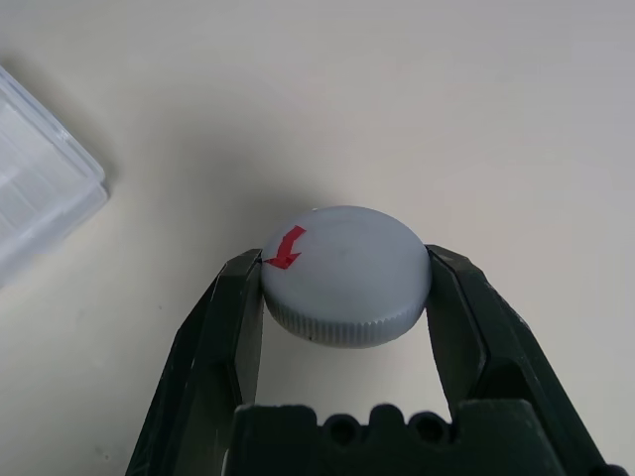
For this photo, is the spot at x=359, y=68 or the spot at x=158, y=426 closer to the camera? The spot at x=158, y=426 is nearer the lens.
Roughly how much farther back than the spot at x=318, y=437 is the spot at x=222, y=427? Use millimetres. My estimate is 24mm.
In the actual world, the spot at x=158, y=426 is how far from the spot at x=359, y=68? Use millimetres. It comes to 234mm.
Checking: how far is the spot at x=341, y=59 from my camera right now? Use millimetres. The spot at x=341, y=59 sits about 249mm away.
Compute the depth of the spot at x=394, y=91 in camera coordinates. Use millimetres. Close to 238mm.
